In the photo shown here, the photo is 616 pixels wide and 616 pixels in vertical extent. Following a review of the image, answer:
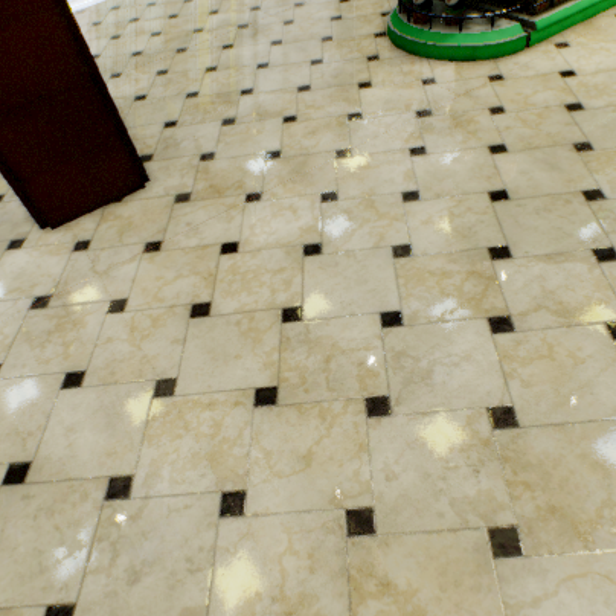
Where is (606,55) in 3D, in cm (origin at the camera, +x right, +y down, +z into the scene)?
(199, -164, 341)

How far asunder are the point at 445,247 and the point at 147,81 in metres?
3.21

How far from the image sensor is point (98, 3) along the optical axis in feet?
20.4

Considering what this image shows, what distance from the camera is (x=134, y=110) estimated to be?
4.00 metres

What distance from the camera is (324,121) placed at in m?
3.40

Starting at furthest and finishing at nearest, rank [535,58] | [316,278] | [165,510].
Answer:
[535,58], [316,278], [165,510]

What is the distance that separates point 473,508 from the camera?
145cm

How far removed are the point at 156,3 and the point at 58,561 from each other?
5974 mm

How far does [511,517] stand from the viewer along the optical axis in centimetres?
141

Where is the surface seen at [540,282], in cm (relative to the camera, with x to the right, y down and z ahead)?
(100, -10, 208)

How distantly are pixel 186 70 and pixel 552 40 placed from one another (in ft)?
9.27

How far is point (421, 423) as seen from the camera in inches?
66.9

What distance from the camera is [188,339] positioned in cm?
219

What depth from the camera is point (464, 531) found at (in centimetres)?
141

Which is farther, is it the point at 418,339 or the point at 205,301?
the point at 205,301

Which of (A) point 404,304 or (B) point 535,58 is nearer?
(A) point 404,304

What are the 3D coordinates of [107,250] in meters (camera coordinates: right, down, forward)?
(-1.08, -0.29, 2.77)

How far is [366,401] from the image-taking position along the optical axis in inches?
71.0

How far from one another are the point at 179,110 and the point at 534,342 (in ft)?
10.3

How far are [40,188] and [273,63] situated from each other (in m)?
2.21

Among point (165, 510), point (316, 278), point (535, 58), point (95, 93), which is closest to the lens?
point (165, 510)

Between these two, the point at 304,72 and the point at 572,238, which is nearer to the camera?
the point at 572,238

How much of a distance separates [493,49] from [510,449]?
3066 millimetres
